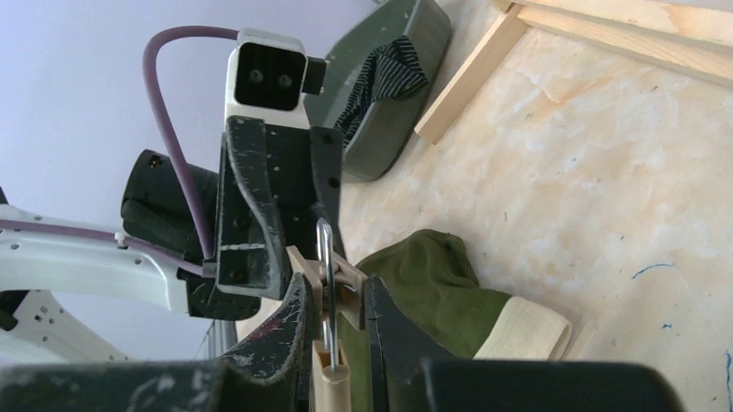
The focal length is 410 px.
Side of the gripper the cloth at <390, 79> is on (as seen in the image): right
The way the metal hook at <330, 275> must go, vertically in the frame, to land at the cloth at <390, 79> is up.
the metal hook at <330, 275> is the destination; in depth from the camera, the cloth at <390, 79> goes closer
